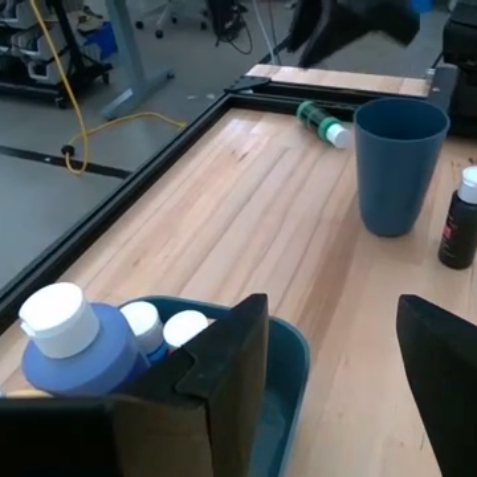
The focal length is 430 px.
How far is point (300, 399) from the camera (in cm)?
26.4
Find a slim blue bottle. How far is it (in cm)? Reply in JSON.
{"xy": [82, 358], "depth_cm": 19.3}
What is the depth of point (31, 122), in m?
2.568
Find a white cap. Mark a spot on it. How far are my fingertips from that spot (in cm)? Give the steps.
Where the fingertips would meet: pixel (336, 317), depth ≈ 11.0 cm
White cap: pixel (58, 317), depth ≈ 18.1 cm
Ahead = object depth - fingertip depth = 18.1 - 11.0 = 7.1 cm
Right of the fingertips ≈ -11.1 cm
Down from the fingertips ≈ 1.3 cm
Straight-line distance = sqrt(ahead^2 + right^2 + down^2) = sqrt(7.1^2 + (-11.1)^2 + 1.3^2) = 13.2 cm
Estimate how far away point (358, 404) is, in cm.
31.9
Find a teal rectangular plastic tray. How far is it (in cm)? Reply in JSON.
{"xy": [288, 351], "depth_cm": 28.3}
